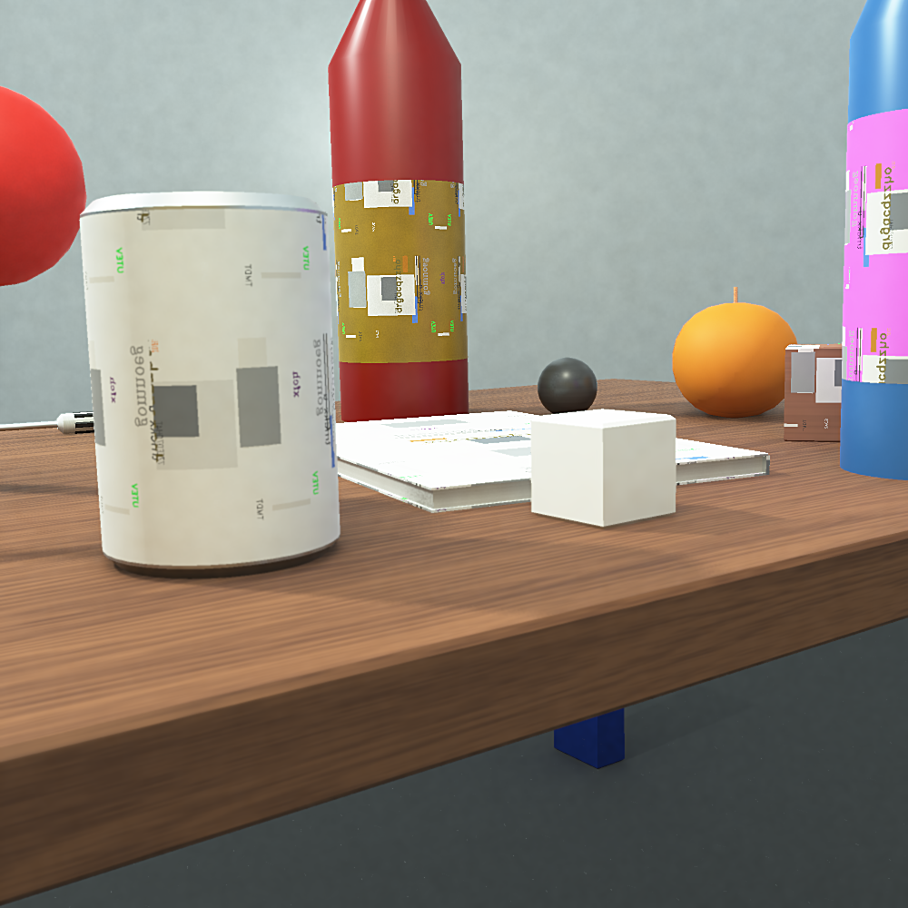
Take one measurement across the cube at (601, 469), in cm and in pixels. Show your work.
Actual span: about 5.1 cm
Endpoints: (531, 469), (675, 469)
Span in pixels = 675 - 531 = 144 px
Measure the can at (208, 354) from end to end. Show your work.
Actual span: about 10.9 cm
Endpoints: (202, 192), (217, 577)
Span in pixels = sqrt((217 - 202)^2 + (577 - 192)^2) = 385 px
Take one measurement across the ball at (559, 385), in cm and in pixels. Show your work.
Actual span: about 3.8 cm
Endpoints: (537, 385), (597, 385)
Span in pixels = 597 - 537 = 60 px
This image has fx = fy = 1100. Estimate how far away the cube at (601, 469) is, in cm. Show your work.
Distance = focal length * actual span / span in pixels = 1100 * 5.1 / 144 = 39.0 cm
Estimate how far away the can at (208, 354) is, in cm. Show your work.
Distance = focal length * actual span / span in pixels = 1100 * 10.9 / 385 = 31.1 cm
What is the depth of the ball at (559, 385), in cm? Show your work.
Distance = focal length * actual span / span in pixels = 1100 * 3.8 / 60 = 69.7 cm
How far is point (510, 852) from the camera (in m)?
1.622
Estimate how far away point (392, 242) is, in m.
0.700
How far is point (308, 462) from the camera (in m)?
0.328
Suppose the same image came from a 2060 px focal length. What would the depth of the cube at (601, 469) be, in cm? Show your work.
Distance = focal length * actual span / span in pixels = 2060 * 5.1 / 144 = 73.0 cm
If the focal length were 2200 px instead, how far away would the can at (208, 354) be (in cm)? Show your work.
Distance = focal length * actual span / span in pixels = 2200 * 10.9 / 385 = 62.3 cm
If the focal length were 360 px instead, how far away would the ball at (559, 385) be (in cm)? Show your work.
Distance = focal length * actual span / span in pixels = 360 * 3.8 / 60 = 22.8 cm
